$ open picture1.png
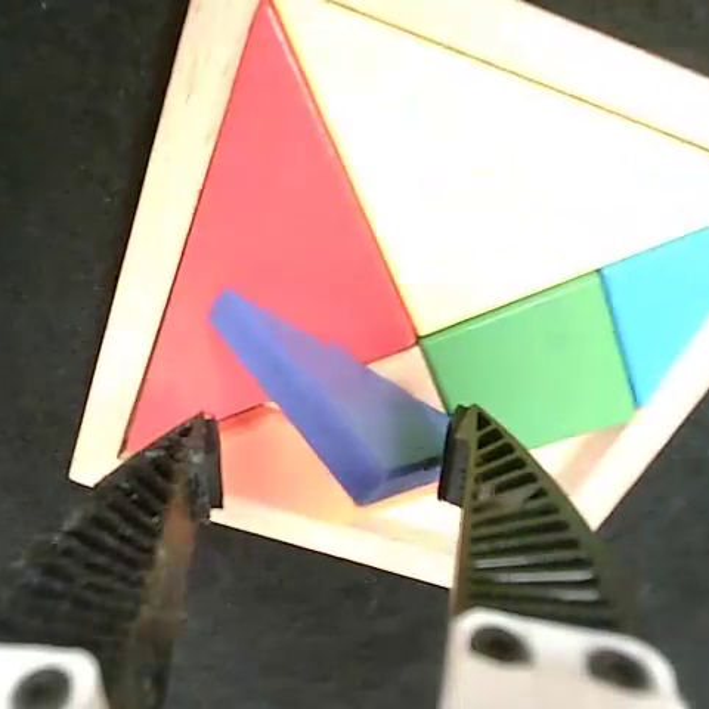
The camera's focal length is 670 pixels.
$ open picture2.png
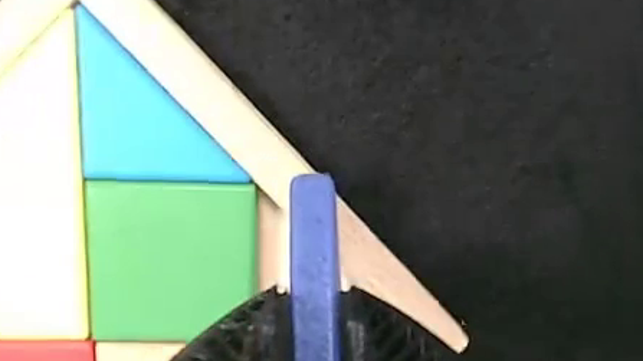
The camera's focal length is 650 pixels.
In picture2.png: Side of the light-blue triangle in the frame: left.
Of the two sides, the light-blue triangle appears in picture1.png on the right.
